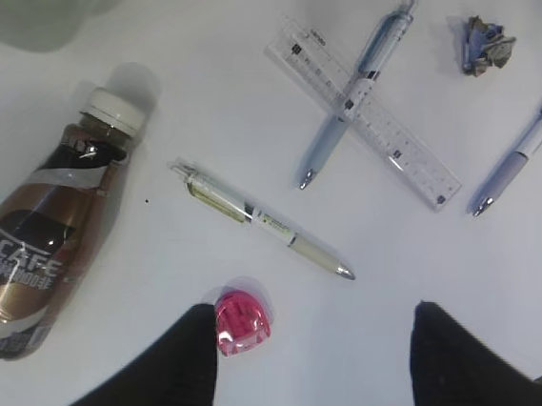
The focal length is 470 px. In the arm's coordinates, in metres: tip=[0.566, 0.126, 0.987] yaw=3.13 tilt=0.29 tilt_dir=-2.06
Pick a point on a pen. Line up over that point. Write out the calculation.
Pen: pixel (262, 219)
Going straight down, the gripper lands at: (270, 224)
Offset right in the image ≈ -0.005 m
Offset up in the image ≈ 0.004 m
Image right, in the arm's axes = (cos(yaw), sin(yaw)) = (cos(3.13), sin(3.13)) = (-1.000, 0.012)
Image up, in the arm's axes = (-sin(yaw), cos(yaw)) = (-0.012, -1.000)
Move = offset right × image right + offset up × image up = -0.005 × (-1.000, 0.012) + 0.004 × (-0.012, -1.000) = (0.005, -0.004) m
Target = tip + move = (0.566, 0.126) + (0.005, -0.004) = (0.571, 0.122) m
Distance to move = √(0.005² + (-0.004)²) = 0.006 m
Lined up already (within 0.02 m)? 0.006 < 0.02, so yes
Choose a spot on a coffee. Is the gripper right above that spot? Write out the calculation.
Coffee: pixel (57, 248)
Going straight down, the gripper lands at: (270, 224)
Offset right in the image ≈ -0.121 m
Offset up in the image ≈ -0.006 m
Image right, in the arm's axes = (cos(yaw), sin(yaw)) = (cos(3.13), sin(3.13)) = (-1.000, 0.012)
Image up, in the arm's axes = (-sin(yaw), cos(yaw)) = (-0.012, -1.000)
Move = offset right × image right + offset up × image up = -0.121 × (-1.000, 0.012) + (-0.006) × (-0.012, -1.000) = (0.121, 0.005) m
Target = tip + move = (0.566, 0.126) + (0.121, 0.005) = (0.687, 0.131) m
Distance to move = √(0.121² + 0.005²) = 0.121 m
Lined up (within 0.02 m)? 0.121 ≥ 0.02, so no
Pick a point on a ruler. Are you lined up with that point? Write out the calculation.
Ruler: pixel (367, 114)
Going straight down, the gripper lands at: (270, 224)
Offset right in the image ≈ 0.067 m
Offset up in the image ≈ 0.076 m
Image right, in the arm's axes = (cos(yaw), sin(yaw)) = (cos(3.13), sin(3.13)) = (-1.000, 0.012)
Image up, in the arm's axes = (-sin(yaw), cos(yaw)) = (-0.012, -1.000)
Move = offset right × image right + offset up × image up = 0.067 × (-1.000, 0.012) + 0.076 × (-0.012, -1.000) = (-0.068, -0.075) m
Target = tip + move = (0.566, 0.126) + (-0.068, -0.075) = (0.498, 0.051) m
Distance to move = √((-0.068)² + (-0.075)²) = 0.101 m
Lined up (within 0.02 m)? 0.101 ≥ 0.02, so no
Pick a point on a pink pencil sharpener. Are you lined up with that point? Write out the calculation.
Pink pencil sharpener: pixel (241, 322)
Going straight down, the gripper lands at: (270, 224)
Offset right in the image ≈ -0.019 m
Offset up in the image ≈ -0.066 m
Image right, in the arm's axes = (cos(yaw), sin(yaw)) = (cos(3.13), sin(3.13)) = (-1.000, 0.012)
Image up, in the arm's axes = (-sin(yaw), cos(yaw)) = (-0.012, -1.000)
Move = offset right × image right + offset up × image up = -0.019 × (-1.000, 0.012) + (-0.066) × (-0.012, -1.000) = (0.020, 0.066) m
Target = tip + move = (0.566, 0.126) + (0.020, 0.066) = (0.586, 0.192) m
Distance to move = √(0.020² + 0.066²) = 0.069 m
Lined up (within 0.02 m)? 0.069 ≥ 0.02, so no
